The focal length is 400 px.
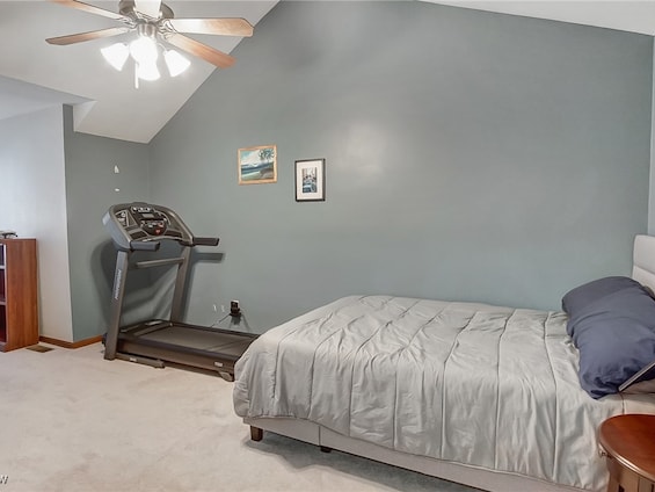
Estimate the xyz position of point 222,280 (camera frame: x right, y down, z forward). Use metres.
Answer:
(-1.17, 0.38, 4.40)

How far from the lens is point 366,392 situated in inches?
78.6

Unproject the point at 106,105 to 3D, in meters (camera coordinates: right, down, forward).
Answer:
(-2.20, -1.40, 3.92)

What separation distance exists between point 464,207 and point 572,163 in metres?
0.79

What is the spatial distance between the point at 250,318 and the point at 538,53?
3456 mm

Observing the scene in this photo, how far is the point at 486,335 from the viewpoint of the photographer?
2.32 metres

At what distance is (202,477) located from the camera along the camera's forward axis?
208 cm

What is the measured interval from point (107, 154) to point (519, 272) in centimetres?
426

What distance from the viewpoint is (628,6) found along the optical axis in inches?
95.6

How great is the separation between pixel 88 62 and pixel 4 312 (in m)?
3.00

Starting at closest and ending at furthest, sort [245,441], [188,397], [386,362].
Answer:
[386,362]
[245,441]
[188,397]

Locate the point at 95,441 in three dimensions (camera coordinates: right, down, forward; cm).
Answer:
(-141, 119, 239)

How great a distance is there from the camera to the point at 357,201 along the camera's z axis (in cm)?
369

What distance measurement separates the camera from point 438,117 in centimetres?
333

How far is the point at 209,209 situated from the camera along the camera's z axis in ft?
14.6

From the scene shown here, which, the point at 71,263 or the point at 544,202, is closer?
the point at 544,202

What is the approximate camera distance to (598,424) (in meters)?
1.59

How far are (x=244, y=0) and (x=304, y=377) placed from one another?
338cm

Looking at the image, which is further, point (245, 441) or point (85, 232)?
point (85, 232)

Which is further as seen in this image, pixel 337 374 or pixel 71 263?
pixel 71 263

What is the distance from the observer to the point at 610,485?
4.87 ft

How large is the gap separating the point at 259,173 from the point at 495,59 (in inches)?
91.7

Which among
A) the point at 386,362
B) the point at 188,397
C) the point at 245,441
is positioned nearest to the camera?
the point at 386,362
